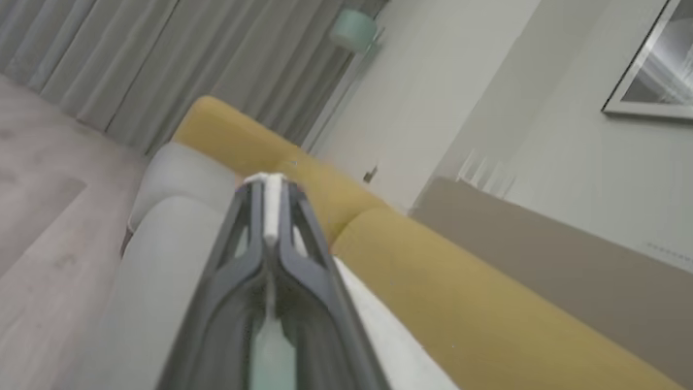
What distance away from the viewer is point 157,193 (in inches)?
64.26

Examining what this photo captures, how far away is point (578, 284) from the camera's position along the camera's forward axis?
50.48 inches

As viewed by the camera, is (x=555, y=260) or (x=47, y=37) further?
(x=47, y=37)

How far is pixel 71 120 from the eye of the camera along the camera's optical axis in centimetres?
296.9

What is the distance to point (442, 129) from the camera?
84.89 inches

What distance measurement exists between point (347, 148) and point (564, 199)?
1388 mm

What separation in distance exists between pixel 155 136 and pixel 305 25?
1.428m

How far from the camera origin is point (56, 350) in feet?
3.303

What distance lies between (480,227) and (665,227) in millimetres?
488

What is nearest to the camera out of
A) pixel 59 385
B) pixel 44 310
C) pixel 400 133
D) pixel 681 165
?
pixel 59 385

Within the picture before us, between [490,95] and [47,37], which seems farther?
[47,37]

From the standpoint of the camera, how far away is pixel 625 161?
5.533 ft

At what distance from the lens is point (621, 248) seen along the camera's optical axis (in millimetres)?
1241

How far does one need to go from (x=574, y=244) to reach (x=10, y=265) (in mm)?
1496

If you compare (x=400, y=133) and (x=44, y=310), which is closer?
(x=44, y=310)

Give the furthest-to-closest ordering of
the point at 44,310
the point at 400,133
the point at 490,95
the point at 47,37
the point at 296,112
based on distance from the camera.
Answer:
the point at 296,112
the point at 47,37
the point at 400,133
the point at 490,95
the point at 44,310

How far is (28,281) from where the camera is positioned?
1155mm

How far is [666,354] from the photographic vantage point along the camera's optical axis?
41.19 inches

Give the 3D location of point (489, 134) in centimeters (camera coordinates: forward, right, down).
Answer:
(209.1, 58.9, -25.8)

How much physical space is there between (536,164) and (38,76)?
3140 mm

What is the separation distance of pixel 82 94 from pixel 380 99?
6.902ft

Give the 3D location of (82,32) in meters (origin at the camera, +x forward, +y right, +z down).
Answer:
(3.034, -1.856, -1.149)

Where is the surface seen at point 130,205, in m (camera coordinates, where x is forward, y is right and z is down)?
(2.199, -1.048, 0.054)
